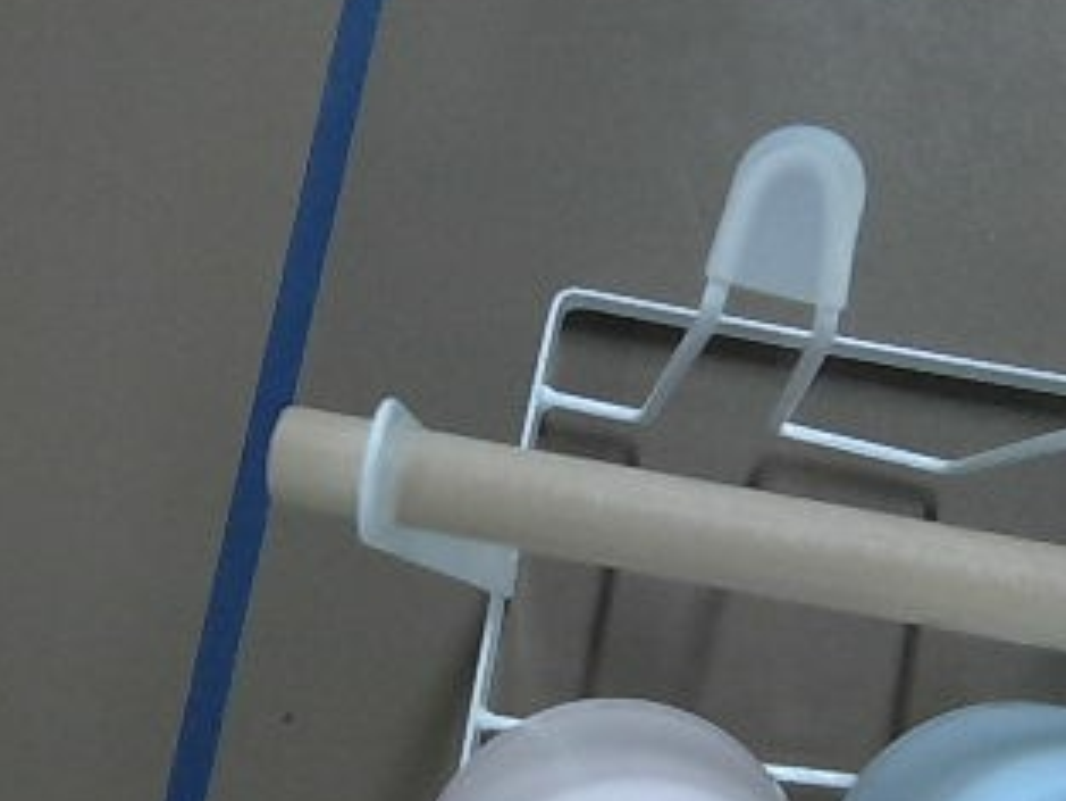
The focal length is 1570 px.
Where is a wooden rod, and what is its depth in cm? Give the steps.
Location: (863, 564)
Edges: (1030, 640), (1048, 543)
Size in the image = sqrt((1048 - 1030)^2 + (640 - 543)^2) = 99 px
True size ≈ 1.3 cm
Depth = focal length * true size / size in the image = 1570 * 1.3 / 99 = 20.6 cm
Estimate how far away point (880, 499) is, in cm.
37.7
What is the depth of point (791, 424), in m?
0.378
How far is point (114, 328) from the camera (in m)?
0.394
